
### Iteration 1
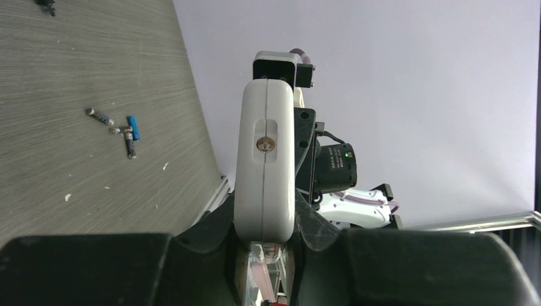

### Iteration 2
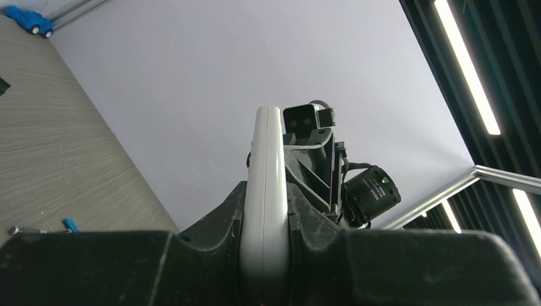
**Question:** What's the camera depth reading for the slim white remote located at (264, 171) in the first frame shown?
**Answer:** 86 millimeters

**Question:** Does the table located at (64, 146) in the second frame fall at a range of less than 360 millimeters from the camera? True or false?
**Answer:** False

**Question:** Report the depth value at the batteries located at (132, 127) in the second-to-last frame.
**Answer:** 466 millimeters

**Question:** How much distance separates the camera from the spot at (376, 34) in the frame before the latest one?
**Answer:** 746 millimeters

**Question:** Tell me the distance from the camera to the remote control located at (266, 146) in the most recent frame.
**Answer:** 137 millimeters

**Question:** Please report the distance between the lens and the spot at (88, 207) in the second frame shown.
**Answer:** 507 millimeters

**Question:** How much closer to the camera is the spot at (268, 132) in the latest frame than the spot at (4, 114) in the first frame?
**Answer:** 127 millimeters

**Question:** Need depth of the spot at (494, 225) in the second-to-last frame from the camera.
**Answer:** 848 millimeters

